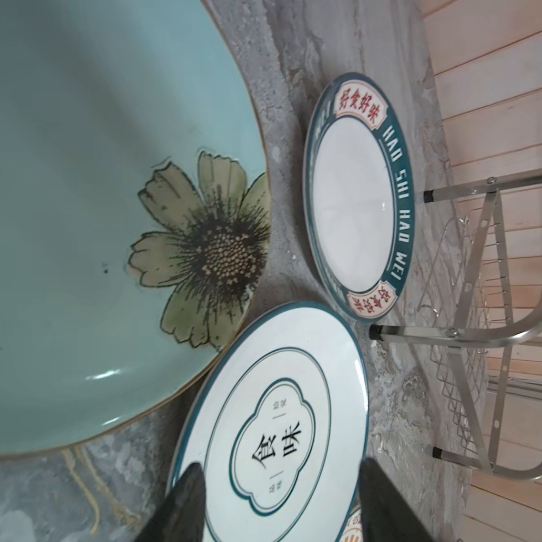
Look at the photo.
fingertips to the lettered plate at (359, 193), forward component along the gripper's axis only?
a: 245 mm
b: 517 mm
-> a
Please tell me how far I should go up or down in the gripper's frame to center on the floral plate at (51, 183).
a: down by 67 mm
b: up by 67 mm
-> b
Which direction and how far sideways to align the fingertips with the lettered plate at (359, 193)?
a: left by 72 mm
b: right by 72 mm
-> b
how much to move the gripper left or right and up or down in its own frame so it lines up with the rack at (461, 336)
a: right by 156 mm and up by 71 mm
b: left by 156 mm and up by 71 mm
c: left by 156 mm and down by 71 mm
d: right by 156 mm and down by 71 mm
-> d
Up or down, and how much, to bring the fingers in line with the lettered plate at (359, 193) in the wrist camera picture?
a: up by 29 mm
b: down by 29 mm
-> a
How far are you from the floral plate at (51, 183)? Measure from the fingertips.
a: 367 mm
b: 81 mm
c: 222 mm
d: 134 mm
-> d
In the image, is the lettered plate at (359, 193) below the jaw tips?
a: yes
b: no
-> b
